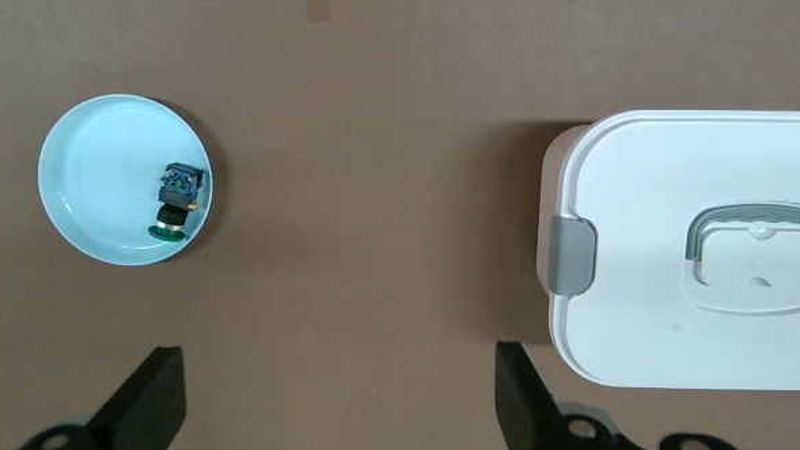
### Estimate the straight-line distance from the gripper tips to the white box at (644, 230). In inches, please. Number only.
13.7

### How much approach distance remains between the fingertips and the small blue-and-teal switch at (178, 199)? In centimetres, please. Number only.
37.9

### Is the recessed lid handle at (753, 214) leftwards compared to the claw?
no

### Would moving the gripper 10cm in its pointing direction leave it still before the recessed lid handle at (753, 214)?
yes

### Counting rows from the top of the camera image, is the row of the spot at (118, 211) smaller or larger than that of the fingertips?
smaller

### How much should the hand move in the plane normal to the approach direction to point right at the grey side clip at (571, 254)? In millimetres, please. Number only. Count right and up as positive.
[+167, -42]

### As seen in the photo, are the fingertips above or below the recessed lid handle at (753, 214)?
below

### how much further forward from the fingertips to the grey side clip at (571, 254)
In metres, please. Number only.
0.258

